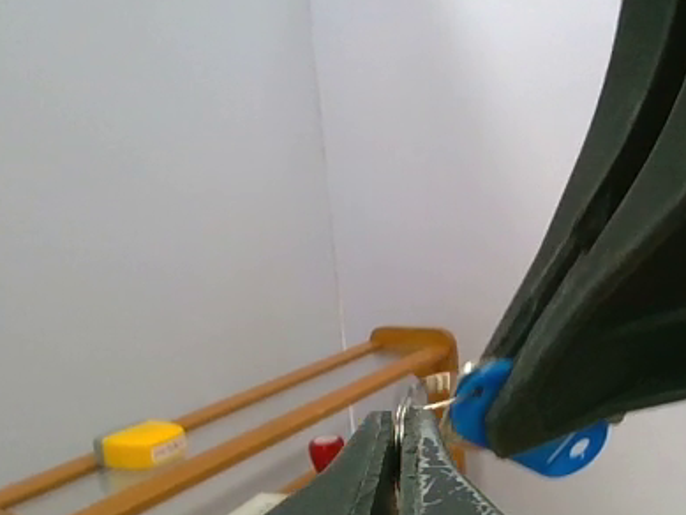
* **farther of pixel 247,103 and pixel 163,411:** Pixel 247,103.
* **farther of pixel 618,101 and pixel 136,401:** Pixel 136,401.
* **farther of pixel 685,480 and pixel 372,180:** Pixel 372,180.
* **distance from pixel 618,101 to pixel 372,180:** 728 mm.
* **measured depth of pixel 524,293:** 146 mm.
